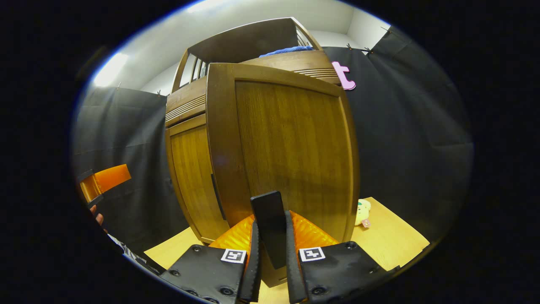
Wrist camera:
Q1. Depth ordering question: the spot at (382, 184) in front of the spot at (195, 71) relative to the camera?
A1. no

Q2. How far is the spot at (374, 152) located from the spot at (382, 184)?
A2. Straight line: 11.0 inches.

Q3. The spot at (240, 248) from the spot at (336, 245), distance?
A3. It's about 2.6 inches.

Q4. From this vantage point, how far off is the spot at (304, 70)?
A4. Estimated at 10.7 inches.

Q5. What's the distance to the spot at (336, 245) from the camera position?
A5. I'd say 2.4 inches.

